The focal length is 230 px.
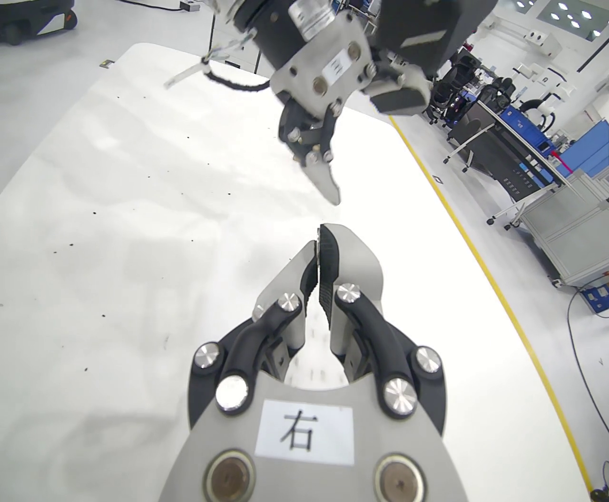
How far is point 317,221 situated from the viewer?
28.3 centimetres

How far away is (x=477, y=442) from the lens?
0.185 metres

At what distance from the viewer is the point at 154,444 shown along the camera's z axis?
4.75 inches

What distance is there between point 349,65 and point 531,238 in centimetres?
354.3

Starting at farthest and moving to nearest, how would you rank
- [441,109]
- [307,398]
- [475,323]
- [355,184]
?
[441,109]
[355,184]
[475,323]
[307,398]

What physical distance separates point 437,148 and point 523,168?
1134mm

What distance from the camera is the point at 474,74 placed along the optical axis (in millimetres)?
3547

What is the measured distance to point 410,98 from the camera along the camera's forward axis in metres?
0.216

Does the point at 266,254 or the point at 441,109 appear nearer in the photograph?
the point at 266,254

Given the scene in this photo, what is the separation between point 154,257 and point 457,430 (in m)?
0.308

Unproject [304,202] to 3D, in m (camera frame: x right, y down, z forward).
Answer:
(-0.001, -0.045, 0.295)

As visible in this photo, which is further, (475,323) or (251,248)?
(475,323)

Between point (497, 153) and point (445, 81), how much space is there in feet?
6.586

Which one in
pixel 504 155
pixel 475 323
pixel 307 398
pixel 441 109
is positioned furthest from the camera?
pixel 441 109

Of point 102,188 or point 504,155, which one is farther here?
point 504,155

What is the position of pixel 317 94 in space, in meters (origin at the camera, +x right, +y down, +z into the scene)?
(0.008, -0.106, 0.165)

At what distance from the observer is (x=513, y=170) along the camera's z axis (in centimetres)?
231.1

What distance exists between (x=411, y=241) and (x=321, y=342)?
212mm

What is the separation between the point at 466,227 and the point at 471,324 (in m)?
2.137

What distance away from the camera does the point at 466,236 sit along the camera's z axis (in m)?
1.905

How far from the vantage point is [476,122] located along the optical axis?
3.198 meters

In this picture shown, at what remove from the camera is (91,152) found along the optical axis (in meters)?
0.227

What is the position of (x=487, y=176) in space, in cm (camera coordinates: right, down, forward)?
(272.4, -91.8, 329.3)
